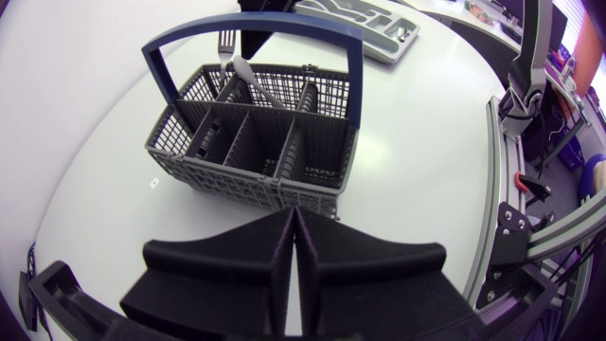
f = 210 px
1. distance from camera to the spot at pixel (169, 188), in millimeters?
I'd say 305 mm.
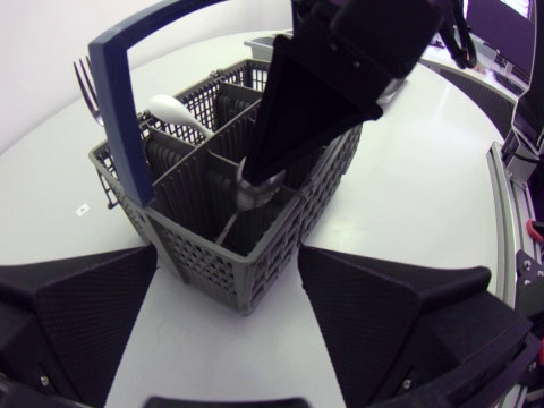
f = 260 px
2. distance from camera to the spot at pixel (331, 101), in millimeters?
I'd say 96 mm.
